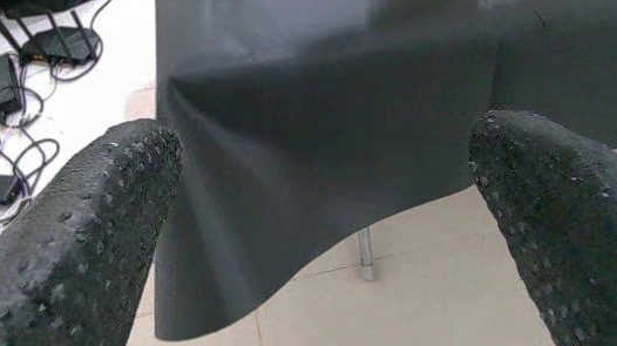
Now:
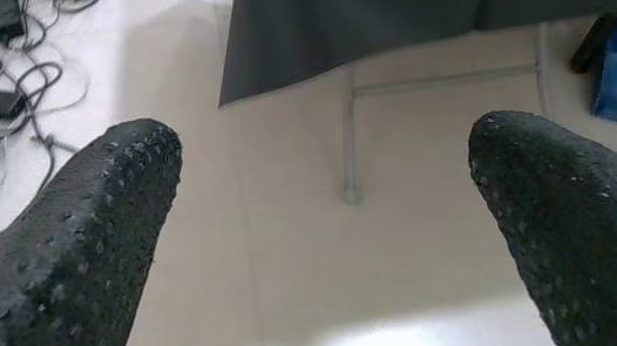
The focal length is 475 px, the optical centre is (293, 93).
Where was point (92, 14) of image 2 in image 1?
[89, 81]
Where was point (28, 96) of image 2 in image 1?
[26, 178]
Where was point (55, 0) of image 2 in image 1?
[52, 69]
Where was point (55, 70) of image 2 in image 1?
[53, 146]
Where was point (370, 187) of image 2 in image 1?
[386, 262]
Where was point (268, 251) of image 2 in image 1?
[277, 345]
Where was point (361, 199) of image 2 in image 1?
[378, 278]
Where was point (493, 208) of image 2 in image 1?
on the gripper
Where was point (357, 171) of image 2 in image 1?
[371, 244]
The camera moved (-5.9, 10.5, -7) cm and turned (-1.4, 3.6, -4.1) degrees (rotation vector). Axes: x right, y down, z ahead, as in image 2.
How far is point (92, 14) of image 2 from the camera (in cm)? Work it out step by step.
Same point in image 1: (89, 81)
Lens distortion: small
Without the rotation = (89, 81) rotated by (1.4, -3.6, 4.1) degrees = (54, 53)
Disparity in y = 53 - 14 = 39 px
Pixels from centre = 53 - 93 = -40 px
Depth = (focal length · move down - pixels from centre · move ahead) / disparity = (475 · 10.5 - (-40) · (-7)) / 39 = (4987.5 - 280) / 39 = 4707.5 / 39 = 120.7 cm
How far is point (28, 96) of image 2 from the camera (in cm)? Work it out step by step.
Same point in image 1: (26, 178)
Lens distortion: small
Without the rotation = (26, 178) rotated by (1.4, -3.6, 4.1) degrees = (-19, 148)
Disparity in y = 148 - 96 = 52 px
Pixels from centre = 148 - 93 = 55 px
Depth = (focal length · move down - pixels from centre · move ahead) / disparity = (475 · 10.5 - 55 · (-7)) / 52 = (4987.5 - (-385)) / 52 = 5372.5 / 52 = 103.3 cm
